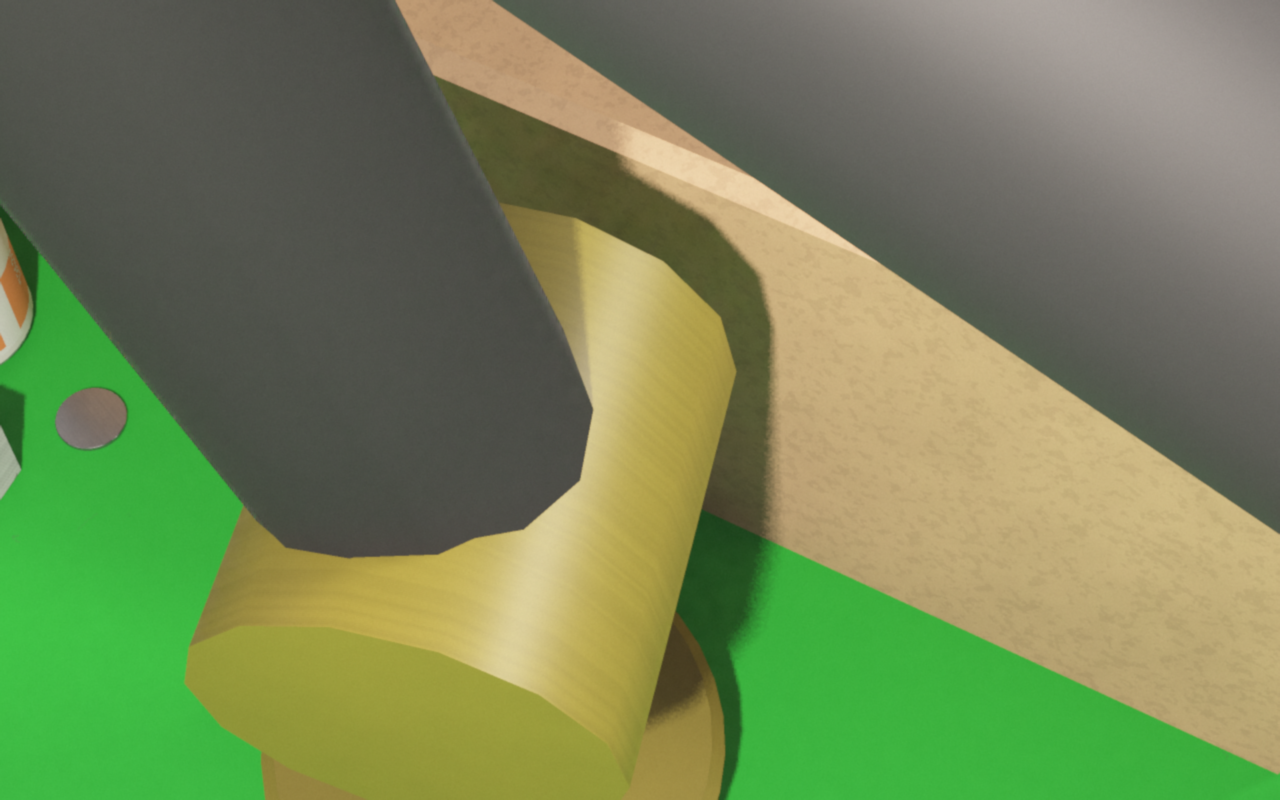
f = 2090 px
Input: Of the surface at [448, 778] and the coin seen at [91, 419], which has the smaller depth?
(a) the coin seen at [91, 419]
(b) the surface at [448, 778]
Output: b
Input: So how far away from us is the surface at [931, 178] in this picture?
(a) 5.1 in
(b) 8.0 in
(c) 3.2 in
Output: b
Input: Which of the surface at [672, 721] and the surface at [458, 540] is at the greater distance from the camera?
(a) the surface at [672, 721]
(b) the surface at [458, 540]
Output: a
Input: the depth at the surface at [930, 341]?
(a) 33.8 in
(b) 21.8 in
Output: b
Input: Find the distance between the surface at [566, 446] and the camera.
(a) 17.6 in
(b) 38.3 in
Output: a
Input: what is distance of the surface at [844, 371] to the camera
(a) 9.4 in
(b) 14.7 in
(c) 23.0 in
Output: c
